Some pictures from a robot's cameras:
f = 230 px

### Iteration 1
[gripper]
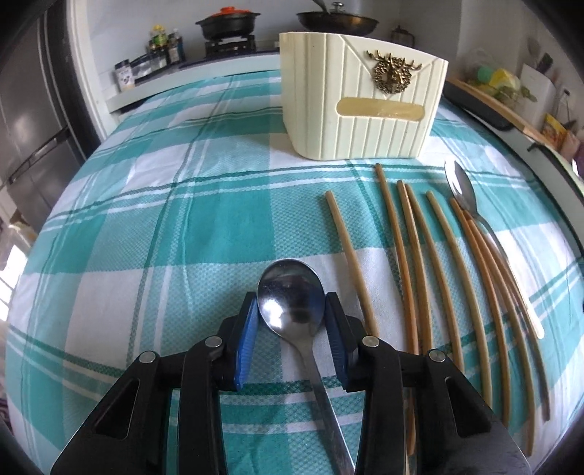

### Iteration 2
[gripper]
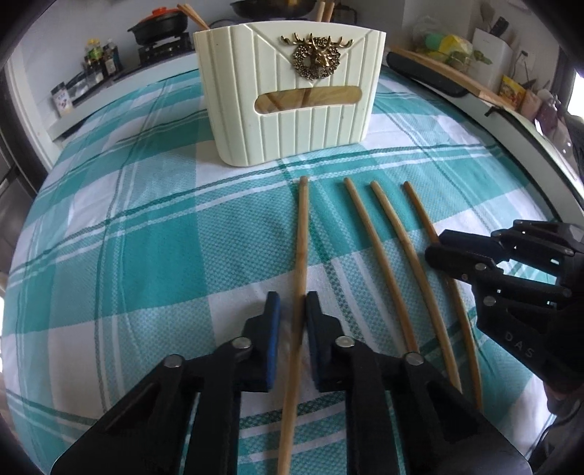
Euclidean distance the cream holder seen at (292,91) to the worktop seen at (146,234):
0.157 m.
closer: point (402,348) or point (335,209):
Point (402,348).
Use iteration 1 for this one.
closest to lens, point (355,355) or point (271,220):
Point (355,355).
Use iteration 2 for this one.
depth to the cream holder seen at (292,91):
0.144 m.
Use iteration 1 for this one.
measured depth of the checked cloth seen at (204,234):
0.156 m.
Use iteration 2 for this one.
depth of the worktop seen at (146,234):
0.151 m.
